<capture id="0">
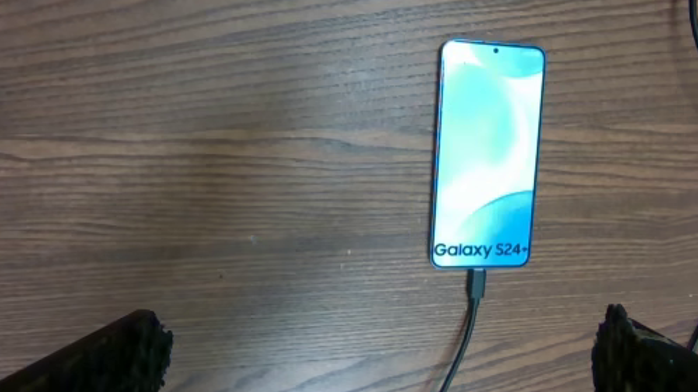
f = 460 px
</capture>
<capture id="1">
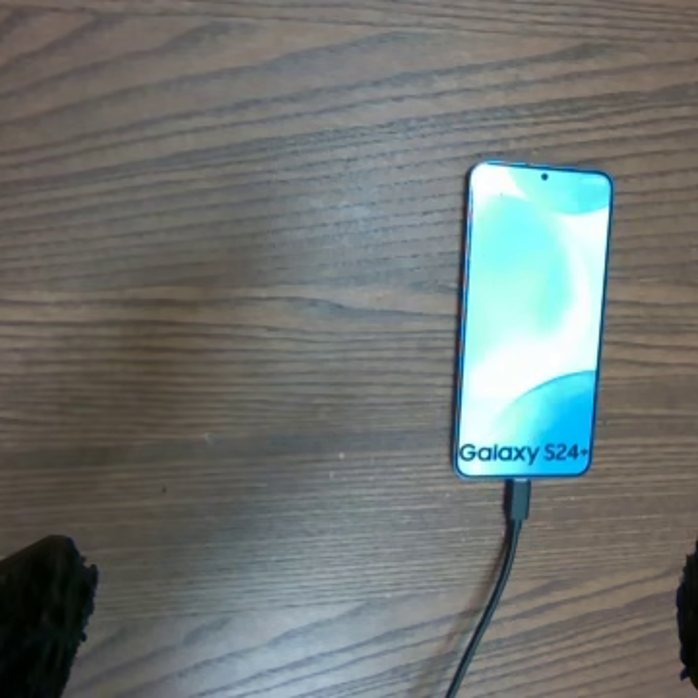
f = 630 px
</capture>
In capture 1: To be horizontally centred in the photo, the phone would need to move left.
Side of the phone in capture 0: right.
